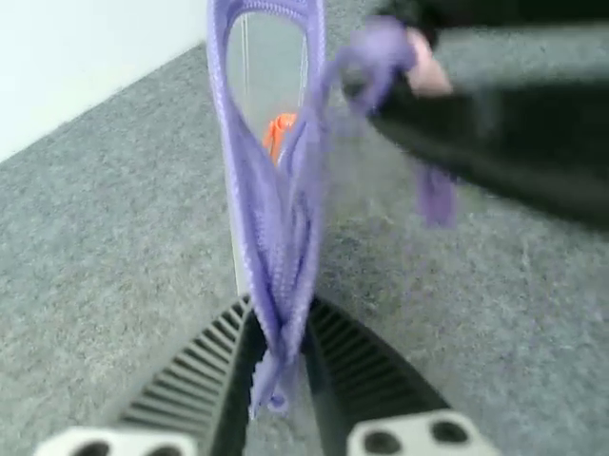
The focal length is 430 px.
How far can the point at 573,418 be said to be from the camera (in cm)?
24.1

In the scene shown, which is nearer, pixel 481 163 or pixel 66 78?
pixel 481 163

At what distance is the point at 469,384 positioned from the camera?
10.16 inches

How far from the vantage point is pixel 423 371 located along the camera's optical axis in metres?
0.27

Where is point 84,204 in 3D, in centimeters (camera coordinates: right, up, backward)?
(-19.0, 2.1, -37.6)

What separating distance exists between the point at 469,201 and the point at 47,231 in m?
0.34

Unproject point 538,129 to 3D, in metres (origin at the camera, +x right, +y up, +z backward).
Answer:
(0.038, 0.016, -0.070)

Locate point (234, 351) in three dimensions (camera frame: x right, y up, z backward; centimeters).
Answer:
(-1.6, -2.9, -10.0)

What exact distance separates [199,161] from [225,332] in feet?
0.95

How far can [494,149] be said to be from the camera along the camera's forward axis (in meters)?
0.07

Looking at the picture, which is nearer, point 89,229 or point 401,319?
point 401,319

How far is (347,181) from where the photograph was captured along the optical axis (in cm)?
33.9

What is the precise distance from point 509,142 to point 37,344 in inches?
13.94

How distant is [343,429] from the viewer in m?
0.07

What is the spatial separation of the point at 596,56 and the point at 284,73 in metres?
0.27

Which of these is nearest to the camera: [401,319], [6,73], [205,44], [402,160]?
[401,319]

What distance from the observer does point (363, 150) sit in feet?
1.15

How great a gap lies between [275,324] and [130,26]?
39.5cm

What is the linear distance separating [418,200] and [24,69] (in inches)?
14.00

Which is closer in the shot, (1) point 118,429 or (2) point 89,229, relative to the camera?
(1) point 118,429

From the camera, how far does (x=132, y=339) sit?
0.31m

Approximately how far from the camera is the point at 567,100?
69 mm

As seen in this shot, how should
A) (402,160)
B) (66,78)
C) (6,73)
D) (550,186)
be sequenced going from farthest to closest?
(66,78), (6,73), (402,160), (550,186)
